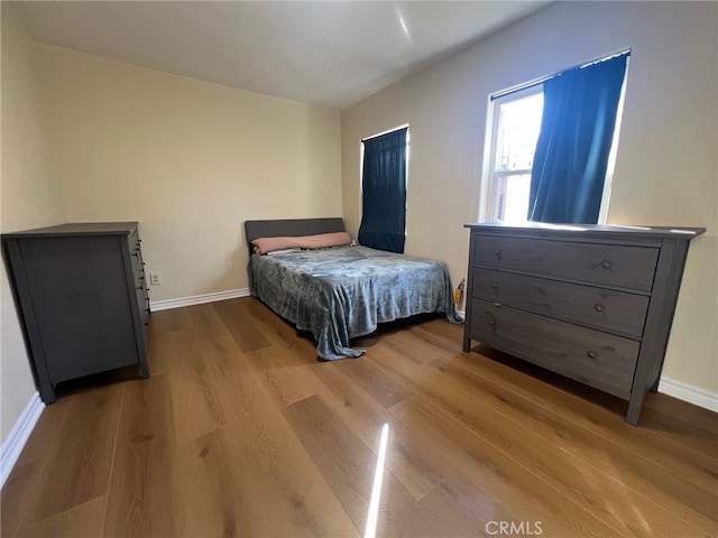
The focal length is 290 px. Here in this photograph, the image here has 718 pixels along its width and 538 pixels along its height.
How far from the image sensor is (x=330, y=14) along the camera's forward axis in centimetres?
186

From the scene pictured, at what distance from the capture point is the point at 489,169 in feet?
7.56

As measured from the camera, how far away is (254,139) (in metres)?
3.18

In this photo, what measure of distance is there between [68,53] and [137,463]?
3051 millimetres

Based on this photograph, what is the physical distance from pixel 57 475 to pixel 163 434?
1.09 feet

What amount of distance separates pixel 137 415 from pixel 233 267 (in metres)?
2.06

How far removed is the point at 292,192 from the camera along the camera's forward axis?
3.54 metres

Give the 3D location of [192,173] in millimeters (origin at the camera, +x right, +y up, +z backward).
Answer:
(-1672, 963, -2916)

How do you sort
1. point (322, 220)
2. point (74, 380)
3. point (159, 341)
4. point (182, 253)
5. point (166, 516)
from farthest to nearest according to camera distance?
point (322, 220)
point (182, 253)
point (159, 341)
point (74, 380)
point (166, 516)

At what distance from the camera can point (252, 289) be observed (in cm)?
338

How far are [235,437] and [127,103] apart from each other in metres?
2.94

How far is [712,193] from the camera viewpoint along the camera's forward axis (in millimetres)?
1366

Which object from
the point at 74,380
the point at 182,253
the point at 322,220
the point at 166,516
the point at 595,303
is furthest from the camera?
the point at 322,220

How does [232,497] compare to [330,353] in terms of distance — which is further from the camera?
[330,353]

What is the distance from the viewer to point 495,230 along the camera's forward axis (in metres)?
1.77

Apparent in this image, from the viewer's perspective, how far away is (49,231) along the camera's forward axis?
146cm

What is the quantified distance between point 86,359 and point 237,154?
2.32 metres

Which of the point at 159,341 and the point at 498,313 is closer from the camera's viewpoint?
the point at 498,313

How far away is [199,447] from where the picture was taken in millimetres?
1229

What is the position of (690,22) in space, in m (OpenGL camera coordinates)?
(1.56, 1.16, -1.36)

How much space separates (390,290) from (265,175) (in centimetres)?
208

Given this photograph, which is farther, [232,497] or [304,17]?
[304,17]

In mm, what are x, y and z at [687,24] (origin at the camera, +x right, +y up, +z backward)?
(1549, 1157, -1371)
